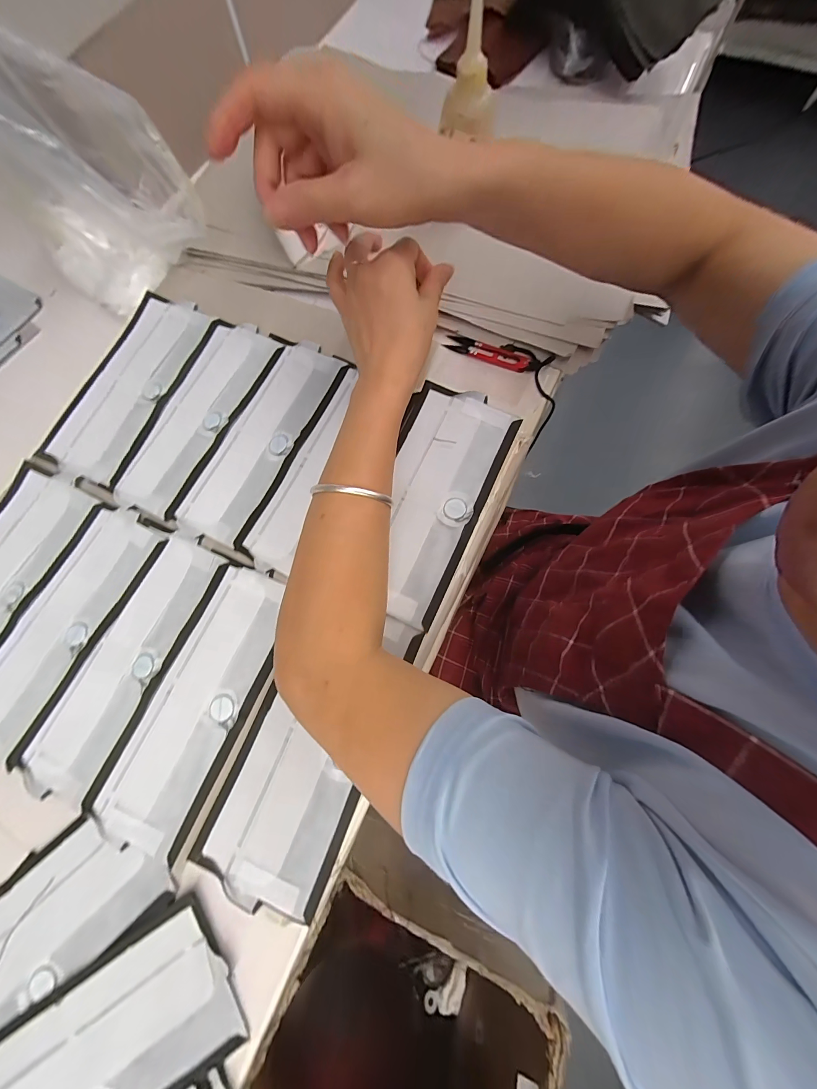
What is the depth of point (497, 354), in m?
0.411
